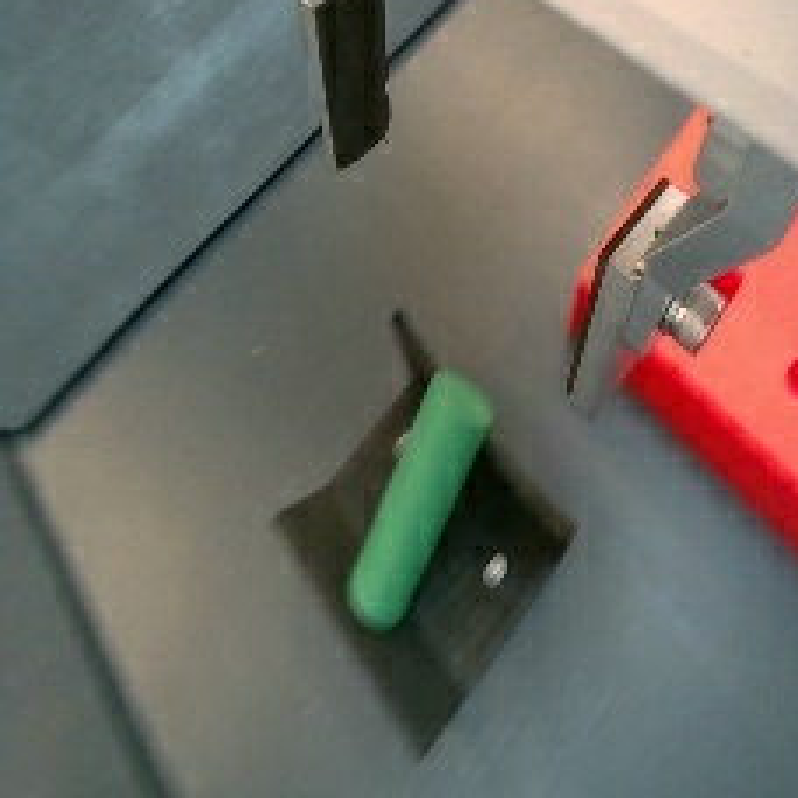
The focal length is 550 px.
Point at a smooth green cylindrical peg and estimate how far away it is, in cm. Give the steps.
Location: (456, 418)
Opposite edges: (385, 488), (449, 516)
Span in pixels = √((449 − 385)² + (516 − 488)²) = 70 px
Real span ≈ 3.3 cm
Distance = focal length × real span / span in pixels = 550 × 3.3 / 70 = 25.9 cm
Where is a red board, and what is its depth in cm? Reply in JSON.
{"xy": [792, 397], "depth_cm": 27.1}
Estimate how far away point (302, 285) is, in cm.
37.9
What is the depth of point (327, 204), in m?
0.40
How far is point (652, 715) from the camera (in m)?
0.28
